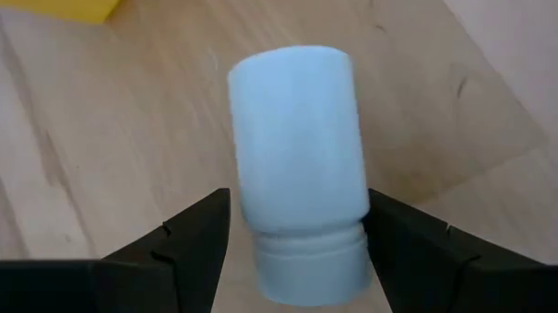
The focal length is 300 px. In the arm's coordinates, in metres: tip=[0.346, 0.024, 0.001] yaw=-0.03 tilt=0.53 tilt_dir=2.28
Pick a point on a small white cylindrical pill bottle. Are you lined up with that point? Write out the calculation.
Small white cylindrical pill bottle: at (300, 166)
Spot straight below the gripper: (293, 200)
Gap right in the picture ≈ 0.011 m
Gap up in the picture ≈ 0.013 m
Picture right, in the arm's axes = (cos(yaw), sin(yaw)) = (cos(-0.03), sin(-0.03)) = (1.000, -0.030)
Picture up, in the arm's axes = (-sin(yaw), cos(yaw)) = (0.030, 1.000)
Move = gap right × picture right + gap up × picture up = 0.011 × (1.000, -0.030) + 0.013 × (0.030, 1.000) = (0.011, 0.013) m
Goal = tip + move = (0.346, 0.024) + (0.011, 0.013) = (0.357, 0.037) m
Distance to move = √(0.011² + 0.013²) = 0.017 m
Lined up (within 0.02 m)? 0.017 < 0.02, so yes
